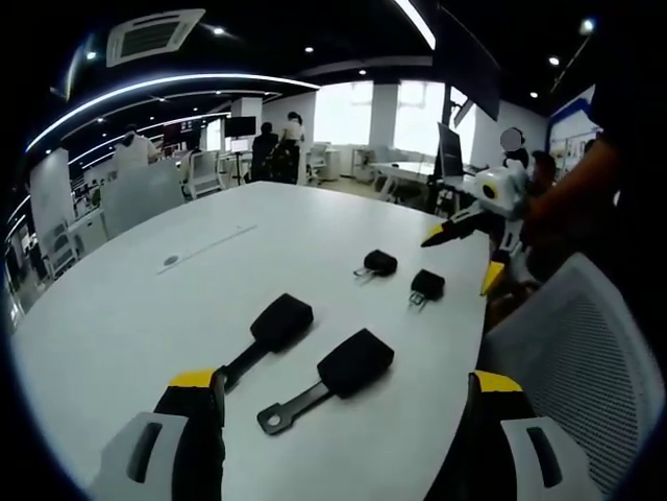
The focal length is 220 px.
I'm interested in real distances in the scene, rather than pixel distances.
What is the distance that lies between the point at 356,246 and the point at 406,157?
4330 millimetres

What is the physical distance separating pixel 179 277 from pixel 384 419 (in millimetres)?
422

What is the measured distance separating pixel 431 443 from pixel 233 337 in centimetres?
26.3

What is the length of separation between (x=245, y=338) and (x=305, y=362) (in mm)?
87

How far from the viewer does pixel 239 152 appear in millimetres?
3021

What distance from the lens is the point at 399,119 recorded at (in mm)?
3747

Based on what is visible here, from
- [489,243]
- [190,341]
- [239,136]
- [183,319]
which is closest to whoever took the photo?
[190,341]

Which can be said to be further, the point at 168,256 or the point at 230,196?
the point at 230,196

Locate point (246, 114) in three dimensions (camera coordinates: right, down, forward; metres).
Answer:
(-2.650, -4.126, 4.525)

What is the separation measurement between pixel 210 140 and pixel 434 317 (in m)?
7.03

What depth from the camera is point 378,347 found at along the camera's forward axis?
224mm

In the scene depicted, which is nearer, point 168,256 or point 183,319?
point 183,319

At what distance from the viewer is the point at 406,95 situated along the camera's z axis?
11.180 feet

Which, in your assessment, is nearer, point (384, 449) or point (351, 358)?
point (384, 449)

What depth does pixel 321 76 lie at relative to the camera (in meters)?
3.81

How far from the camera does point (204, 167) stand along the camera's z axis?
2.09 meters

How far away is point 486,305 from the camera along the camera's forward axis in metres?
0.33

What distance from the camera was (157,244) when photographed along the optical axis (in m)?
0.46

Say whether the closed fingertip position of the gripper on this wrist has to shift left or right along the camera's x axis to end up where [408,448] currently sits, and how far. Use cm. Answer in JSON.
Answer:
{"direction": "right", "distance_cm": 5.7}

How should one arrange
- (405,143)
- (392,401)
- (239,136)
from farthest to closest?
(405,143) > (239,136) > (392,401)

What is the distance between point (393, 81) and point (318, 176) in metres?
2.81

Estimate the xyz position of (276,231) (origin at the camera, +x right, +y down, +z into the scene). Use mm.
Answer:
(-168, -88, 527)

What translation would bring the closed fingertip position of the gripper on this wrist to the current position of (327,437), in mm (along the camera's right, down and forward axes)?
(-19, 101, 46)

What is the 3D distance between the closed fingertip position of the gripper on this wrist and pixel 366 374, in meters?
0.10

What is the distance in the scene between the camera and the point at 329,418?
0.18m

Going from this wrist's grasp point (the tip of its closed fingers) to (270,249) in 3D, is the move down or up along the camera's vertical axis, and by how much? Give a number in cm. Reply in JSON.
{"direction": "up", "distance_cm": 9.4}

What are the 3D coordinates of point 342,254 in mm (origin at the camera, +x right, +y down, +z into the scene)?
(-4, -25, 444)
